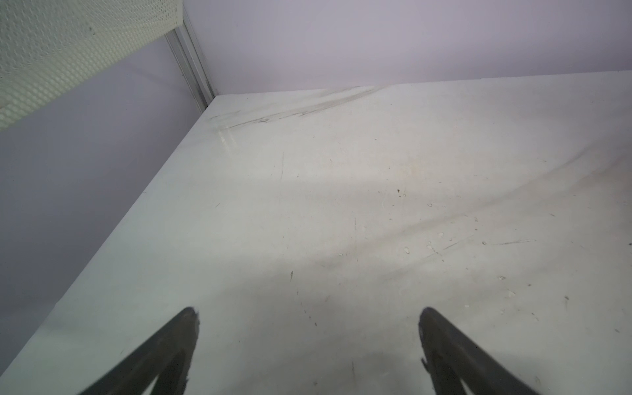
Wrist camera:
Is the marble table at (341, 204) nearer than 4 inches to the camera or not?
No.
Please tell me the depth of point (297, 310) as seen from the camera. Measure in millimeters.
165 millimeters.
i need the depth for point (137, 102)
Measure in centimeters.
30.6 centimeters.
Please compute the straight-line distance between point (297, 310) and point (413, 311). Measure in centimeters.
8.2 centimeters.
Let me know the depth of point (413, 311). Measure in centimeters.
15.4 centimeters.
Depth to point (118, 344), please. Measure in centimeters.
16.7 centimeters.
